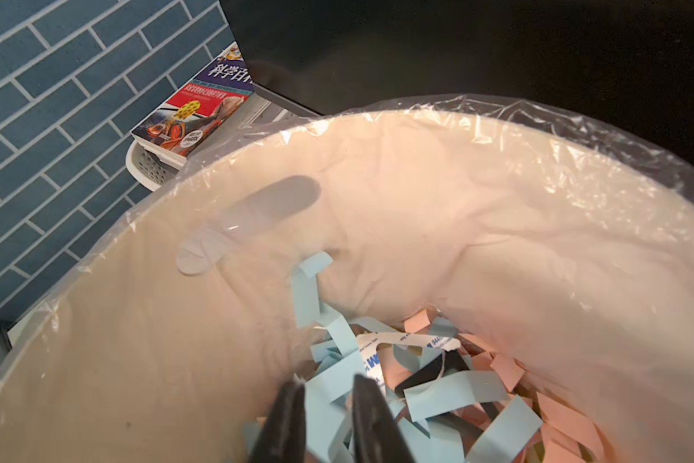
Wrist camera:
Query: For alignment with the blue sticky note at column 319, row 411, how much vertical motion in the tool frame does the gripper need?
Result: Down by 0.177 metres.
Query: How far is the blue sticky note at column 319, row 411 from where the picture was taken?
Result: 0.273 metres.
